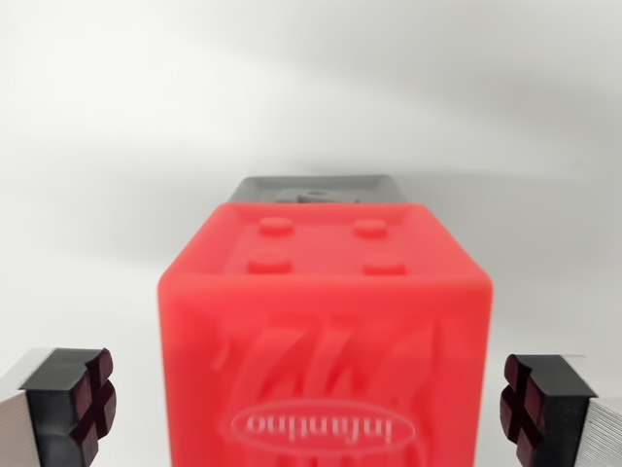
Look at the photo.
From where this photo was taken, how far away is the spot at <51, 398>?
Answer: 8.8 centimetres
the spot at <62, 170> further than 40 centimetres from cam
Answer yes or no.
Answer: no
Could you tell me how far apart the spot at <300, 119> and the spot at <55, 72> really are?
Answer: 8.6 centimetres
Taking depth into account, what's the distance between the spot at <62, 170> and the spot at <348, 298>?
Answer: 14.5 centimetres
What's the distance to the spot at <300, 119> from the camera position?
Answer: 17.5 centimetres
